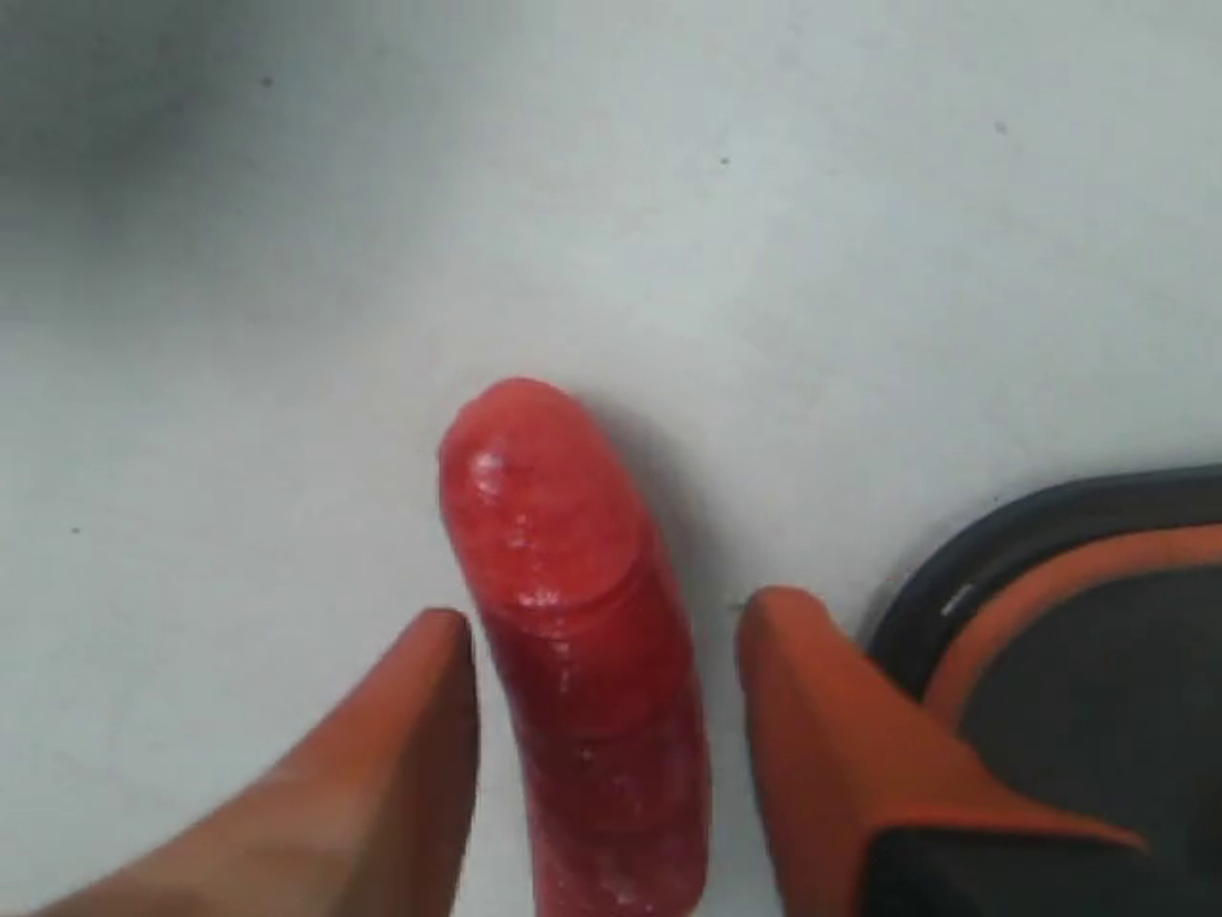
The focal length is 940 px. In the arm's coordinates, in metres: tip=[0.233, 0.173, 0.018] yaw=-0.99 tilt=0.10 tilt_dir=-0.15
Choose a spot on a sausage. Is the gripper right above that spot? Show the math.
Sausage: at (545, 518)
Going straight down, the gripper lands at: (620, 678)
Error right in the image ≈ -0.011 m
Error up in the image ≈ 0.020 m
Image right, in the arm's axes = (cos(yaw), sin(yaw)) = (cos(-0.99), sin(-0.99)) = (0.549, -0.836)
Image up, in the arm's axes = (-sin(yaw), cos(yaw)) = (0.836, 0.549)
Move = error right × image right + error up × image up = -0.011 × (0.549, -0.836) + 0.020 × (0.836, 0.549) = (0.011, 0.020) m
Target = tip + move = (0.233, 0.173) + (0.011, 0.020) = (0.244, 0.193) m
Distance to move = √(0.011² + 0.020²) = 0.023 m
Lined up (within 0.02 m)? 0.023 ≥ 0.02, so no
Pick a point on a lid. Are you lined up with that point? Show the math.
Lid: at (1089, 705)
Going straight down, the gripper lands at: (620, 678)
Error right in the image ≈ 0.086 m
Error up in the image ≈ -0.026 m
Image right, in the arm's axes = (cos(yaw), sin(yaw)) = (cos(-0.99), sin(-0.99)) = (0.549, -0.836)
Image up, in the arm's axes = (-sin(yaw), cos(yaw)) = (0.836, 0.549)
Move = error right × image right + error up × image up = 0.086 × (0.549, -0.836) + (-0.026) × (0.836, 0.549) = (0.025, -0.086) m
Target = tip + move = (0.233, 0.173) + (0.025, -0.086) = (0.258, 0.087) m
Distance to move = √(0.025² + (-0.086)²) = 0.090 m
Lined up (within 0.02 m)? 0.090 ≥ 0.02, so no
